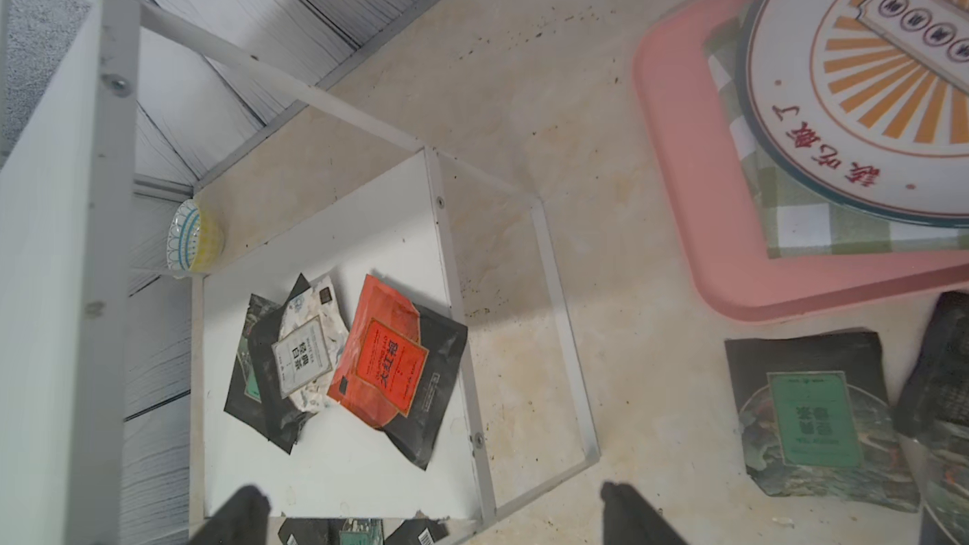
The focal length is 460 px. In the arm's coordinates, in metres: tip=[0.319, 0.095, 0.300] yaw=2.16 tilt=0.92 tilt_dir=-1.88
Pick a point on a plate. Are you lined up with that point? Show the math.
Plate: pixel (928, 44)
Going straight down, the gripper lands at: (710, 387)
Gap right in the picture ≈ 0.127 m
Gap up in the picture ≈ 0.179 m
Picture right, in the arm's axes = (cos(yaw), sin(yaw)) = (cos(2.16), sin(2.16)) = (-0.556, 0.831)
Picture up, in the arm's axes = (-sin(yaw), cos(yaw)) = (-0.831, -0.556)
Move = gap right * picture right + gap up * picture up = 0.127 * (-0.556, 0.831) + 0.179 * (-0.831, -0.556) = (-0.219, 0.006) m
New position = tip + move = (0.319, 0.095) + (-0.219, 0.006) = (0.100, 0.101) m
Length of the move = sqrt((-0.219)^2 + 0.006^2) = 0.219 m
Lined up (within 0.02 m)? 0.219 >= 0.02, so no
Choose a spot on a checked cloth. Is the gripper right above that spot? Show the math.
Checked cloth: pixel (822, 228)
Going straight down, the gripper lands at: (710, 387)
Gap right in the picture ≈ 0.071 m
Gap up in the picture ≈ 0.090 m
Picture right, in the arm's axes = (cos(yaw), sin(yaw)) = (cos(2.16), sin(2.16)) = (-0.556, 0.831)
Picture up, in the arm's axes = (-sin(yaw), cos(yaw)) = (-0.831, -0.556)
Move = gap right * picture right + gap up * picture up = 0.071 * (-0.556, 0.831) + 0.090 * (-0.831, -0.556) = (-0.114, 0.009) m
New position = tip + move = (0.319, 0.095) + (-0.114, 0.009) = (0.205, 0.104) m
Length of the move = sqrt((-0.114)^2 + 0.009^2) = 0.114 m
Lined up (within 0.02 m)? 0.114 >= 0.02, so no
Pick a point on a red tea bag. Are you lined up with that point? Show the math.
Red tea bag: pixel (382, 356)
Going straight down, the gripper lands at: (710, 387)
Gap right in the picture ≈ -0.141 m
Gap up in the picture ≈ 0.020 m
Picture right, in the arm's axes = (cos(yaw), sin(yaw)) = (cos(2.16), sin(2.16)) = (-0.556, 0.831)
Picture up, in the arm's axes = (-sin(yaw), cos(yaw)) = (-0.831, -0.556)
Move = gap right * picture right + gap up * picture up = -0.141 * (-0.556, 0.831) + 0.020 * (-0.831, -0.556) = (0.062, -0.128) m
New position = tip + move = (0.319, 0.095) + (0.062, -0.128) = (0.381, -0.033) m
Length of the move = sqrt(0.062^2 + (-0.128)^2) = 0.142 m
Lined up (within 0.02 m)? 0.142 >= 0.02, so no
